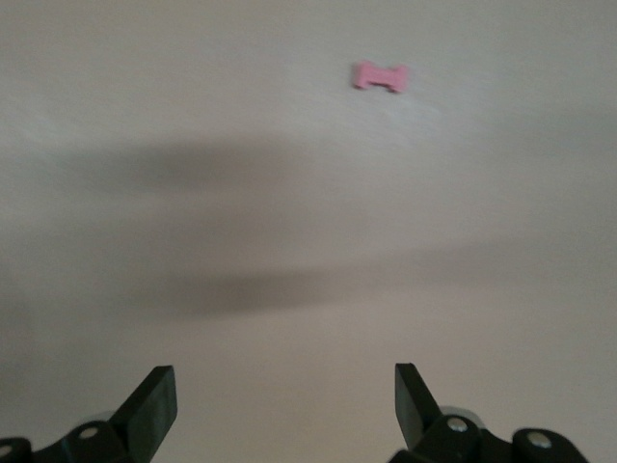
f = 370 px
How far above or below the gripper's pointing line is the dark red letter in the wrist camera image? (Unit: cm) up 15.5
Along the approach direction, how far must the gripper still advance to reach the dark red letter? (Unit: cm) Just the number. 10.5
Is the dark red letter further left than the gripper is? No.
